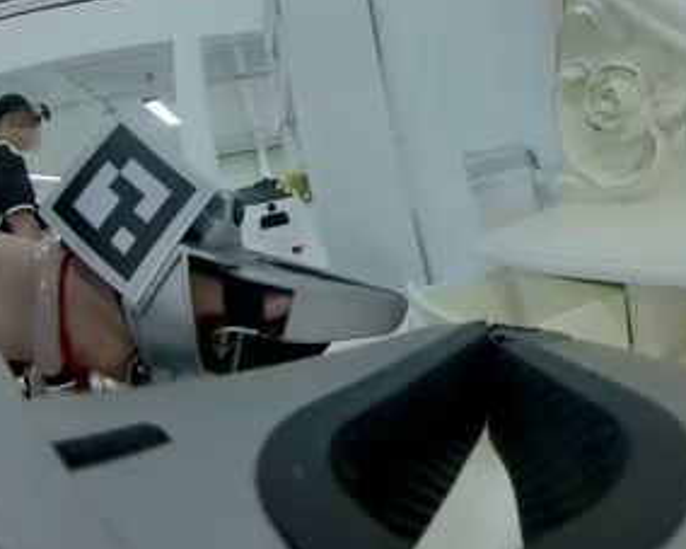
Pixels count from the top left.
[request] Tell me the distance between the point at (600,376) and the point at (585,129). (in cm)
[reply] 30.9 centimeters
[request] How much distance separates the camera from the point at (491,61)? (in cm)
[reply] 44.9 centimeters
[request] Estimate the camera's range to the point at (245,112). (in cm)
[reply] 420.2 centimeters
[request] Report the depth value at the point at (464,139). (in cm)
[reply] 59.9 centimeters
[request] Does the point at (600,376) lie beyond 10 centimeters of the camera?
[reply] No
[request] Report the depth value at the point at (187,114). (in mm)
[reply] 2813 millimeters
